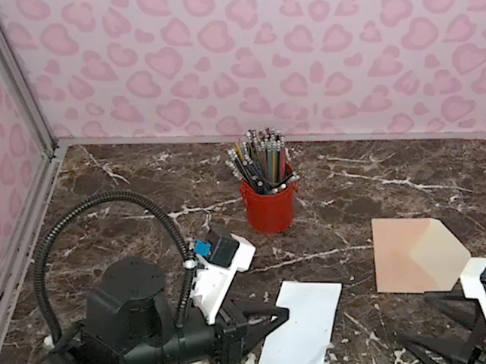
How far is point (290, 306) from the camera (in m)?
0.654
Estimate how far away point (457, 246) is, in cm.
105.6
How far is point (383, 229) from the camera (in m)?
1.085
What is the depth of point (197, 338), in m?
0.636
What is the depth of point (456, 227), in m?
1.081
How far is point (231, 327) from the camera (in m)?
0.569
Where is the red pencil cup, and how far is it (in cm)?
(268, 218), 107.9 cm
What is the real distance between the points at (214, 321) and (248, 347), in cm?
6.4
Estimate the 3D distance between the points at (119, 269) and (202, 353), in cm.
13.1
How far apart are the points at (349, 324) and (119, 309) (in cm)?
54.2
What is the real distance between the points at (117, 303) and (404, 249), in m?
0.669
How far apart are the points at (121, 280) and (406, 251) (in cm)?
65.2
